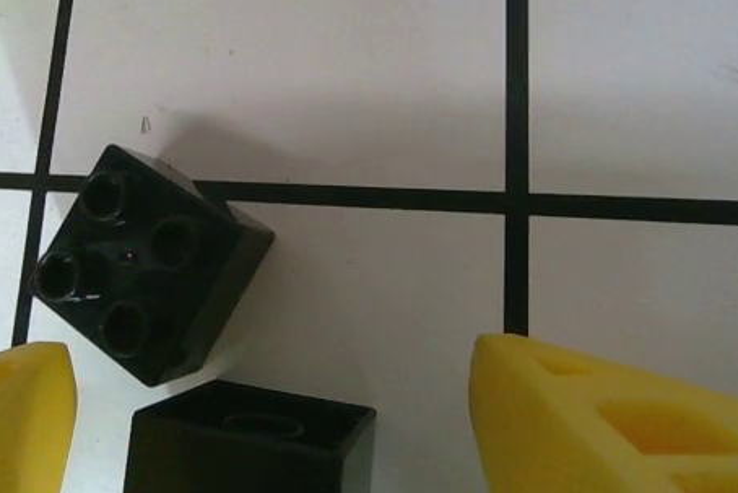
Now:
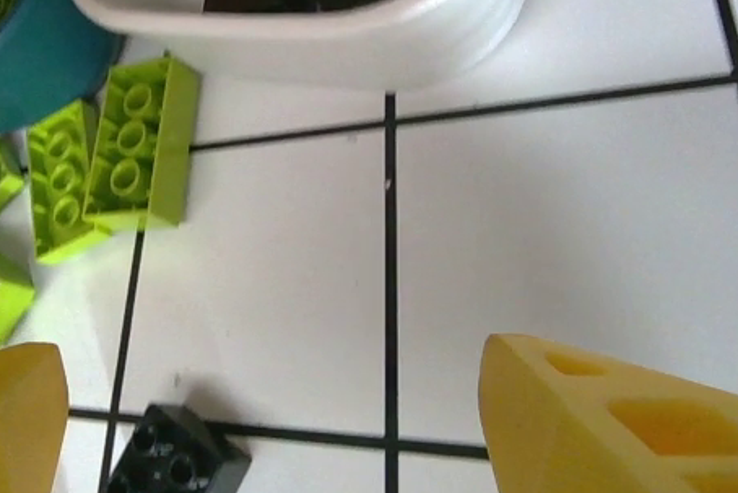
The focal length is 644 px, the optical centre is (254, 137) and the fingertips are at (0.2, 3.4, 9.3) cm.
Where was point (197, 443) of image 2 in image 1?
[197, 202]
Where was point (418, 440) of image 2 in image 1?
[564, 195]
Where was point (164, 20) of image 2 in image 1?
out of view
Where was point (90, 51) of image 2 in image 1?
out of view
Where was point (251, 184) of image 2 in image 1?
out of view
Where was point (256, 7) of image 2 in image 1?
out of view
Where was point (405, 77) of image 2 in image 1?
out of view
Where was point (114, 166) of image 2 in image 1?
out of view
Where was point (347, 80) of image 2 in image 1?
out of view
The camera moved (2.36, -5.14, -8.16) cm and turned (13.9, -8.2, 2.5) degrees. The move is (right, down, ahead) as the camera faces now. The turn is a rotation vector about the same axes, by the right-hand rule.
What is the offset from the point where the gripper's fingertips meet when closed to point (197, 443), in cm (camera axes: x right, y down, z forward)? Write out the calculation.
In image 1: (197, 202)
Lens distortion: small
With the camera's turn undone = (197, 202) rotated by (-13.9, 8.2, -2.5) degrees = (296, 368)
Shift in x = 296 − 197 = 99 px
Pixels from centre = 296 − 254 = 42 px
Depth = (focal length × move right − pixels from centre × move ahead) ÷ shift = (644 × 2.36 − 42 × (-8.16)) ÷ 99 = (1519.84 − (-342.72)) ÷ 99 = 1862.56 ÷ 99 = 18.8 cm
Right of the camera = (x − centre x) × depth ÷ focal length = (197 − 254) × 18.8 ÷ 644 = -1.7 cm
Down from the camera = (y − centre y) × depth ÷ focal length = (443 − 137) × 18.8 ÷ 644 = 8.9 cm
Offset = (right, down, depth) − fingertips = (-1.7, 8.9, 18.8) − (0.2, 3.4, 9.3) = (-1.9, 5.5, 9.5) cm
Between the fingers? no
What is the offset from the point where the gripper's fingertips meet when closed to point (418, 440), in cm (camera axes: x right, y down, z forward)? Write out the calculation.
In image 1: (564, 195)
Lens distortion: small
With the camera's turn undone = (564, 195) rotated by (-13.9, 8.2, -2.5) degrees = (715, 354)
Shift in x = 715 − 418 = 297 px
Pixels from centre = 715 − 254 = 461 px
Depth = (focal length × move right − pixels from centre × move ahead) ÷ shift = (644 × 2.36 − 461 × (-8.16)) ÷ 297 = (1519.84 − (-3761.76)) ÷ 297 = 5281.6 ÷ 297 = 17.8 cm
Right of the camera = (x − centre x) × depth ÷ focal length = (418 − 254) × 17.8 ÷ 644 = 4.5 cm
Down from the camera = (y − centre y) × depth ÷ focal length = (440 − 137) × 17.8 ÷ 644 = 8.4 cm
Offset = (right, down, depth) − fingertips = (4.5, 8.4, 17.8) − (0.2, 3.4, 9.3) = (4.3, 5.0, 8.5) cm
Between the fingers? no
